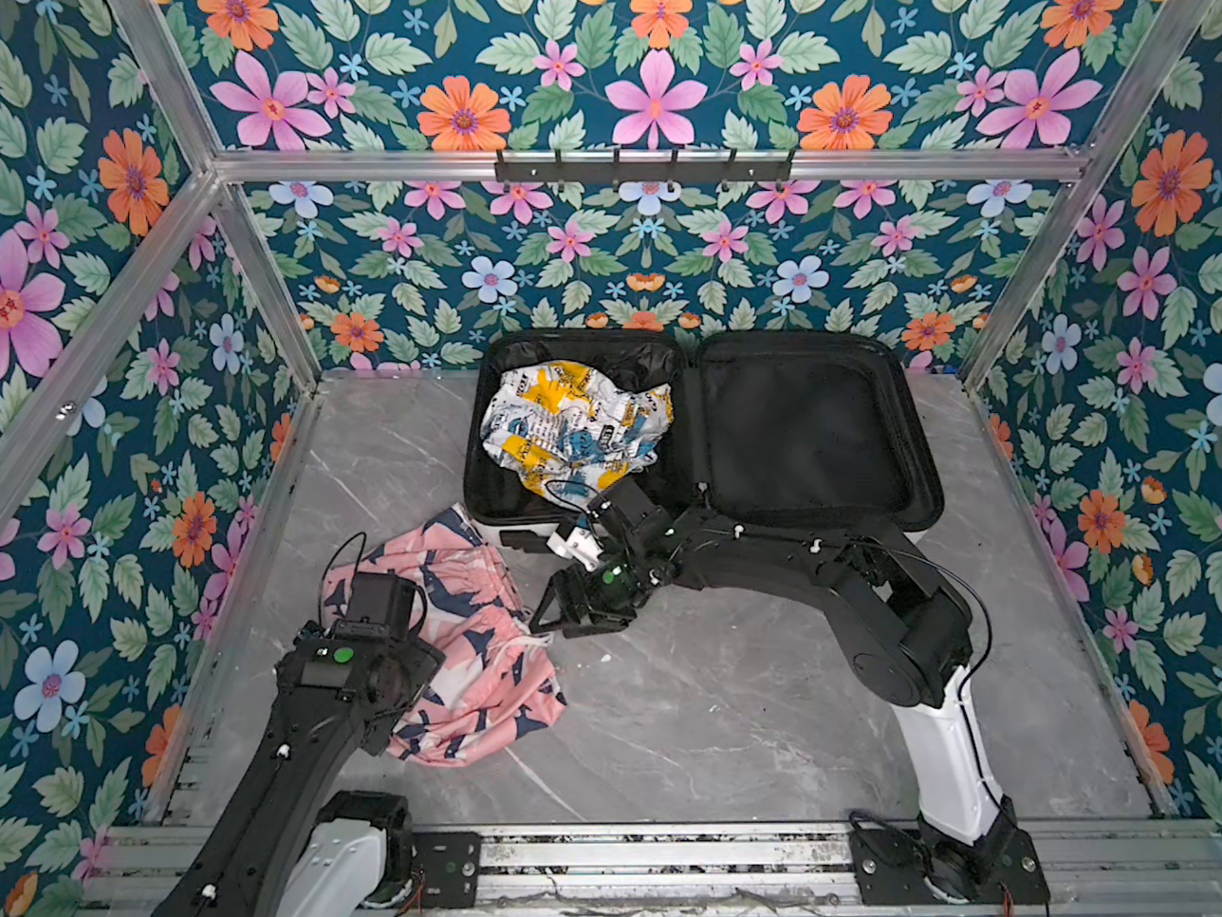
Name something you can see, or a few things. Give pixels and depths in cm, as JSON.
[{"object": "aluminium base rail", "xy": [1093, 864], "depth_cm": 76.4}]
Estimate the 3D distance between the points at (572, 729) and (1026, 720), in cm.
55.9
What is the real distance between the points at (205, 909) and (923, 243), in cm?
112.2
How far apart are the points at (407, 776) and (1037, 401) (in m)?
1.06
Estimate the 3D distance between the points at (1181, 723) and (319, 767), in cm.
94.8
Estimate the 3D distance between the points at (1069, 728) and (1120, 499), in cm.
30.7
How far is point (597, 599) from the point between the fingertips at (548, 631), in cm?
10.4
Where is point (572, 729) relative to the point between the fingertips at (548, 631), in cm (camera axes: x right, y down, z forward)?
3.2, 11.0, -3.6
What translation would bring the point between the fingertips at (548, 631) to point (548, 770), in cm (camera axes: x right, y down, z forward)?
0.5, 14.6, -6.4
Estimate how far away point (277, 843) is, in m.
0.46
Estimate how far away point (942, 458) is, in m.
1.11
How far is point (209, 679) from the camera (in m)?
0.93
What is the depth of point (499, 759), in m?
0.81
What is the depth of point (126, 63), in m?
0.81
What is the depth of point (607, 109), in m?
0.90
